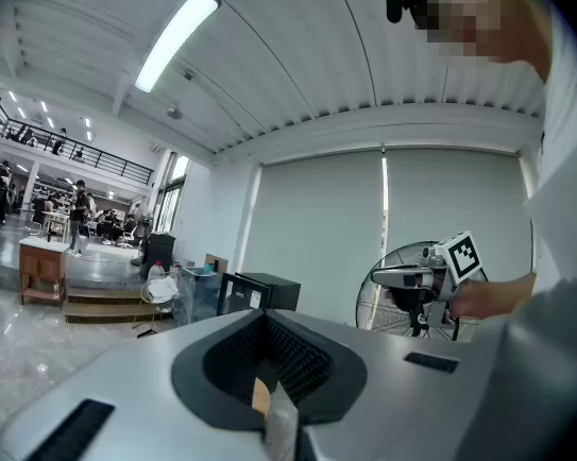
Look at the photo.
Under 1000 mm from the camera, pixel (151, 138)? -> No.
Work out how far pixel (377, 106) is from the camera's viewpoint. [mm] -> 1435 mm.
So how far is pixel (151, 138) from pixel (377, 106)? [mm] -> 3239 mm.
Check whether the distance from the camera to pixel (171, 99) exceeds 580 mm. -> Yes.
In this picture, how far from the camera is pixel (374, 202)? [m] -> 1.633 m.
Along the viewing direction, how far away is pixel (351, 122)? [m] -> 1.581 m.
